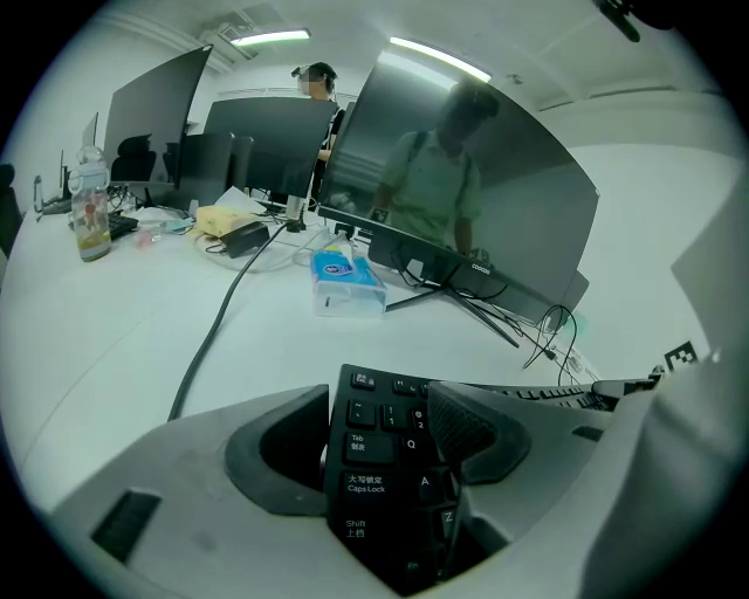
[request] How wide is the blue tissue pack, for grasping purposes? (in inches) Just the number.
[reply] 3.5
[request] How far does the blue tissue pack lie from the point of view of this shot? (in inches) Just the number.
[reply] 8.6
